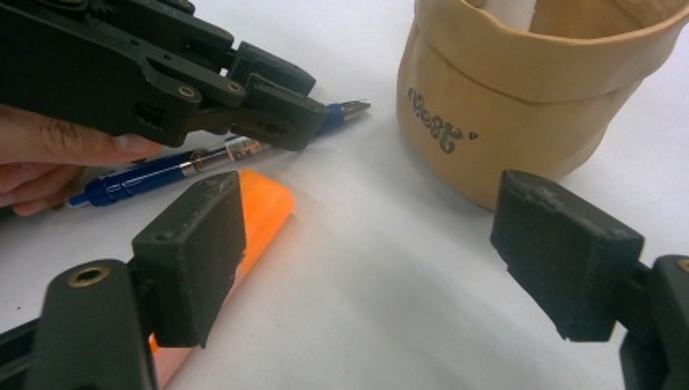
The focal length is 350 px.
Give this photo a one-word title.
Stationery

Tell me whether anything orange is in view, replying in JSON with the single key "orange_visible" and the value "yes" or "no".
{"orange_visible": "yes"}

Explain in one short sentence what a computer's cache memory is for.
Cache memory keeps frequently used data close to the processor so it can be reached faster.

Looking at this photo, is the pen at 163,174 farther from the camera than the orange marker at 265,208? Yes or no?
Yes.

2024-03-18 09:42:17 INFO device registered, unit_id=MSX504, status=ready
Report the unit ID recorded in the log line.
The unit ID is MSX504.

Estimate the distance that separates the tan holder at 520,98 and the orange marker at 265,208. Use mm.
approx 93 millimetres

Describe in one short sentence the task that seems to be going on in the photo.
A blue pen is being handled with a black gripper, perhaps to put it in the tan cup.

